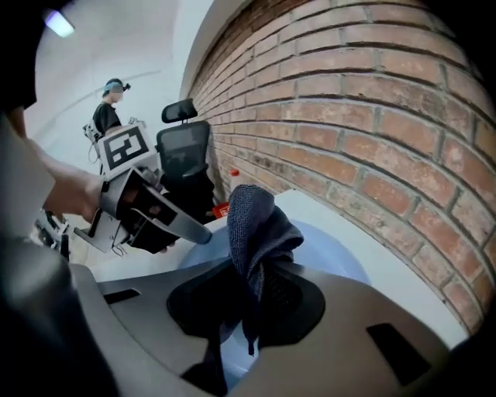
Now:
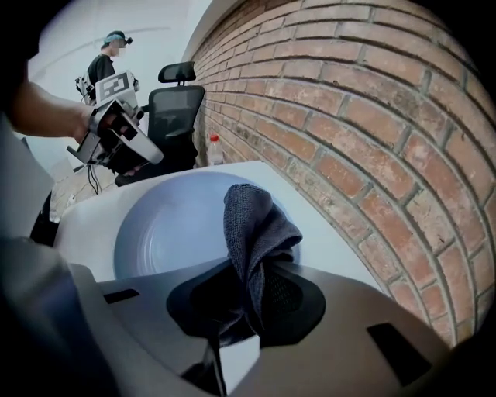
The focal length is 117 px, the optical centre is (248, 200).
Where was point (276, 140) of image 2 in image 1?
[306, 166]
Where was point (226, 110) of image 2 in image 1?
[238, 141]
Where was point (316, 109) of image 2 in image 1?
[348, 127]
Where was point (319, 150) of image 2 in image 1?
[361, 171]
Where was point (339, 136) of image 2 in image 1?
[380, 153]
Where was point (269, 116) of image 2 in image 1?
[292, 141]
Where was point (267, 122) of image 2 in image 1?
[291, 147]
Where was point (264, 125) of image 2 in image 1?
[288, 151]
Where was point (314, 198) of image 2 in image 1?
[363, 222]
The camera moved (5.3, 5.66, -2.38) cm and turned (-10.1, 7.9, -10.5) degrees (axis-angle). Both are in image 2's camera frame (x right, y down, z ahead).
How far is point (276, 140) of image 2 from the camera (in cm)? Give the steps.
Match in image 1: (306, 166)
Lens distortion: too large to triangulate
Estimated depth ≈ 30.9 cm
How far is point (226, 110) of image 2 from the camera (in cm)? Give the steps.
Match in image 1: (238, 141)
Lens distortion: too large to triangulate
Estimated depth ≈ 49.0 cm
